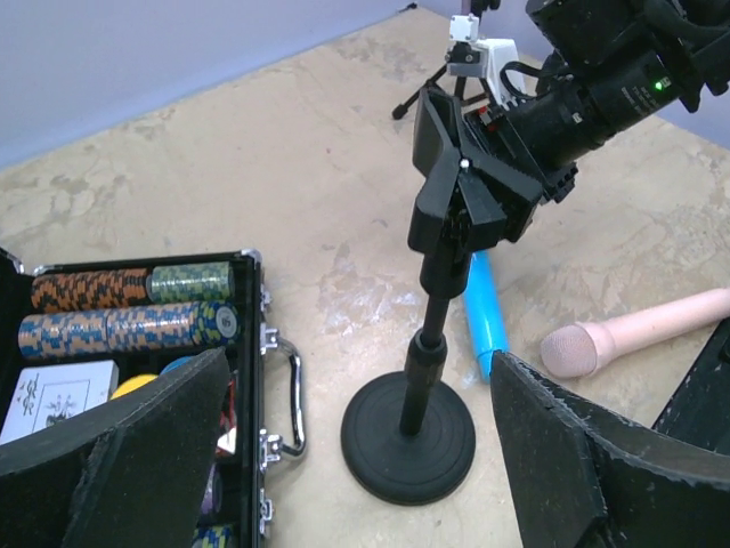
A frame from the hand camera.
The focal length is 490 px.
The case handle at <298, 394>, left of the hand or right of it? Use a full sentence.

The lateral correction needed for the case handle at <298, 394> is to the left.

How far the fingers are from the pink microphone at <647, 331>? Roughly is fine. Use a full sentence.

From the end effector fingertips to the pink microphone at <647, 331> it is 15 inches.

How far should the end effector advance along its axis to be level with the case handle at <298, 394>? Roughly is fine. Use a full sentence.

The along-axis distance from the fingertips to the case handle at <298, 394> works out to 5 inches.

